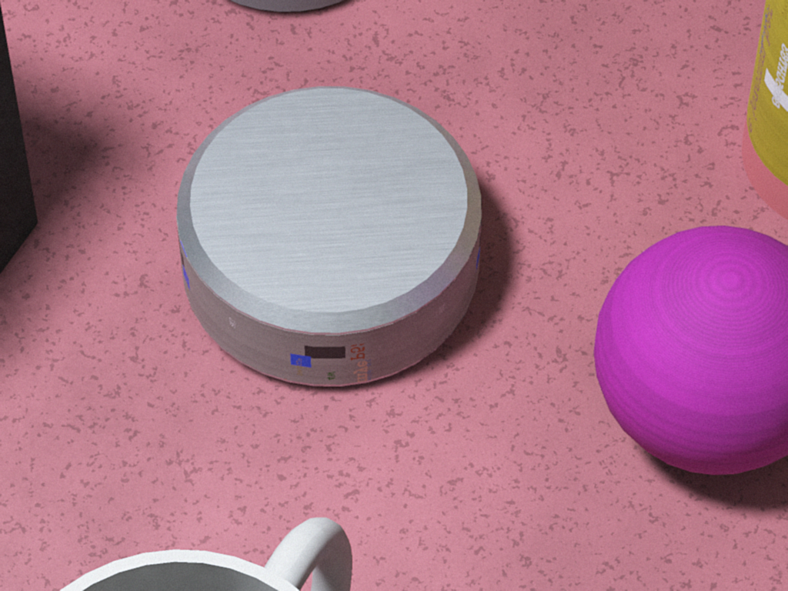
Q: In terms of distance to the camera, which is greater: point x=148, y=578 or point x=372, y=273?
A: Point x=372, y=273, by depth.
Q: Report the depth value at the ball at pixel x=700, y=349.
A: 735 millimetres from the camera.
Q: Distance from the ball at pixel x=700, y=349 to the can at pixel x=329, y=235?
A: approx 113 millimetres
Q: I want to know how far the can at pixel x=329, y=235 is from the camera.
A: I'd say 786 millimetres.
